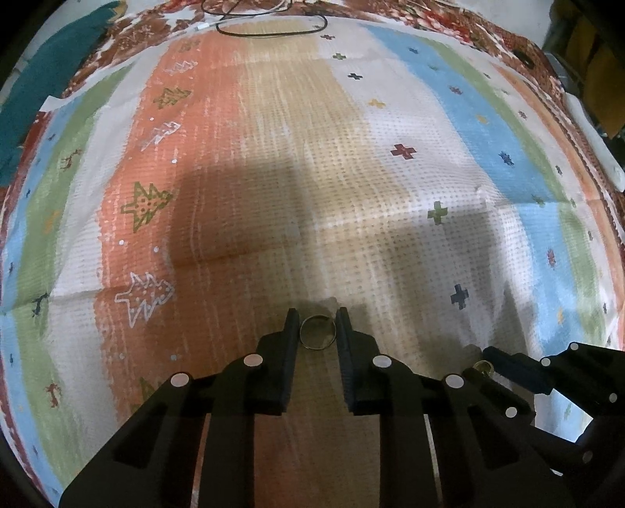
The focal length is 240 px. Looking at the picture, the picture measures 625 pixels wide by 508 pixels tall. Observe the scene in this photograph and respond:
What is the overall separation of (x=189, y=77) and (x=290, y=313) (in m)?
0.27

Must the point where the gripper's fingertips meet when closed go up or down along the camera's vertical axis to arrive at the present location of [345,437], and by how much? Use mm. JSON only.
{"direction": "down", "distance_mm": 65}

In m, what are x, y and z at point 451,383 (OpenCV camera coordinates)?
(0.046, 0.043, 0.064)

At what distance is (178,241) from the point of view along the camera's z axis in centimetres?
13.0

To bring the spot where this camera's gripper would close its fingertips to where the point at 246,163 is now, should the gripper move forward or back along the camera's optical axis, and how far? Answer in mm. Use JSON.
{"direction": "forward", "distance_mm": 20}

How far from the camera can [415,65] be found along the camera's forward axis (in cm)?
22.7

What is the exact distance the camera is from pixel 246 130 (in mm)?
160

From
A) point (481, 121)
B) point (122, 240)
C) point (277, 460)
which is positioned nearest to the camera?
point (277, 460)

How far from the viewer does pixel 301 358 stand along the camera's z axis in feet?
0.39

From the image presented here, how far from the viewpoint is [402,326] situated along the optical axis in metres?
0.13

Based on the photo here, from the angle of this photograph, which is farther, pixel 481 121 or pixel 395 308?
pixel 481 121

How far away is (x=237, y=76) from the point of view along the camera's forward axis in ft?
0.60

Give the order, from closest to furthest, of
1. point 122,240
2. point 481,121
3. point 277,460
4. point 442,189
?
point 277,460 < point 122,240 < point 442,189 < point 481,121

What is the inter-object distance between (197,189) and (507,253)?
230 millimetres

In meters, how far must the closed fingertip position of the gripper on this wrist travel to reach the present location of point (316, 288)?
0.02

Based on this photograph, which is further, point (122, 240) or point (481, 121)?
point (481, 121)

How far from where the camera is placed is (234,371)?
0.07 m

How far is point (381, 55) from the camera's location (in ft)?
0.73

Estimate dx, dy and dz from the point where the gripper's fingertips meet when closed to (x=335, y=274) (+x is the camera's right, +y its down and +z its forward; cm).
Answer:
(1.1, -2.5, 0.2)

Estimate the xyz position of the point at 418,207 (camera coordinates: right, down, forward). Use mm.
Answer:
(67, -33, 147)

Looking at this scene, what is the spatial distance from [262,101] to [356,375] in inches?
8.25

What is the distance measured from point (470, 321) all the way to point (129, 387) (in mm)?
220

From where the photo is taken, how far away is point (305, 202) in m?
0.14

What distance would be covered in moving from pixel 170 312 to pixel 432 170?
0.20m

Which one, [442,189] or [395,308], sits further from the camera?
[442,189]

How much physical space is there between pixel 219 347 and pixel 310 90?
21.7 cm

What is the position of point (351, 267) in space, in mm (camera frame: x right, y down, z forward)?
(20, 6, 135)
